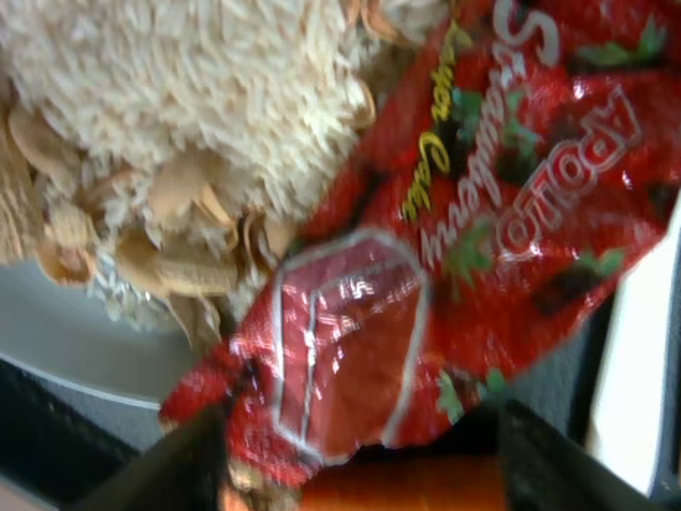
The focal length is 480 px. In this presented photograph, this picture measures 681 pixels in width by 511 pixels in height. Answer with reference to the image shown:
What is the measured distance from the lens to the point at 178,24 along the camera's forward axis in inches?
3.58

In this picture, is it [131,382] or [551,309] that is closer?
[551,309]

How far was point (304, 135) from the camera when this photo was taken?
10.3cm

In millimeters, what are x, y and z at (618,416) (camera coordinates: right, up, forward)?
(84, -48, 138)

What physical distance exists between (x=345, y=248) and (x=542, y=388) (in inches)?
3.32

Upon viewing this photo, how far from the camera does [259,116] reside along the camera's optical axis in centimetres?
9.9

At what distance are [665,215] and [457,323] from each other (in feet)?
0.13

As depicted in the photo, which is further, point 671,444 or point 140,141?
point 671,444

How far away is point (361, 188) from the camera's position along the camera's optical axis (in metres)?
0.10

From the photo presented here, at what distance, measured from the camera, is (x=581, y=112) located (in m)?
0.08

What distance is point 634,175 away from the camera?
0.243 feet

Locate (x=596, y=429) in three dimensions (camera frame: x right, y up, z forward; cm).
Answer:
(7.9, -5.3, 14.1)

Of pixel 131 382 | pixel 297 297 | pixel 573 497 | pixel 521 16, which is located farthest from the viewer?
pixel 131 382

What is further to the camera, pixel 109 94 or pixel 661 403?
pixel 661 403

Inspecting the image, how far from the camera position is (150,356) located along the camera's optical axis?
14.1cm

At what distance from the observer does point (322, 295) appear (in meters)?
0.11

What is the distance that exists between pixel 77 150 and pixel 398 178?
67mm

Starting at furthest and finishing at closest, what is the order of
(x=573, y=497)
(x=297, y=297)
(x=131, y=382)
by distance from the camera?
(x=131, y=382) → (x=297, y=297) → (x=573, y=497)

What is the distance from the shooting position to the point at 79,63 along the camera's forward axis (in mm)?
95

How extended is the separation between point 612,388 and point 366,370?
0.08 m

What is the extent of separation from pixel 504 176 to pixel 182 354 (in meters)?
0.10

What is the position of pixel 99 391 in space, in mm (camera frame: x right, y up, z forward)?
(-67, -38, 135)

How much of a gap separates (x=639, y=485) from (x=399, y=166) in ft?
0.45
